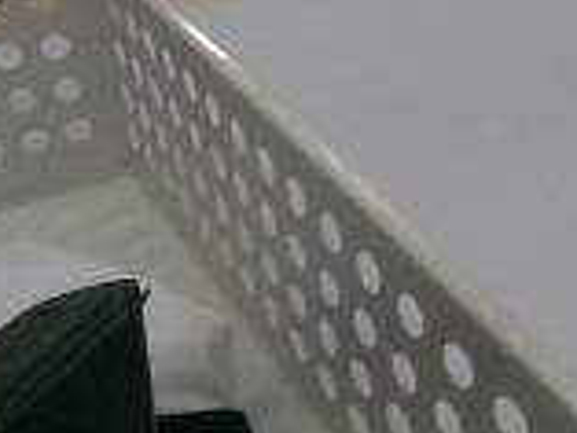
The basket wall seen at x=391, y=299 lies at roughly 15.6 centimeters from the camera.
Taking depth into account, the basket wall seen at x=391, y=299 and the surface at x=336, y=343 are 3.6 centimeters apart.
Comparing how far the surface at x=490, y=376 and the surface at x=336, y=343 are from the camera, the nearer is the surface at x=490, y=376.
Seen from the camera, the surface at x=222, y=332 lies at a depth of 19.7 centimeters.
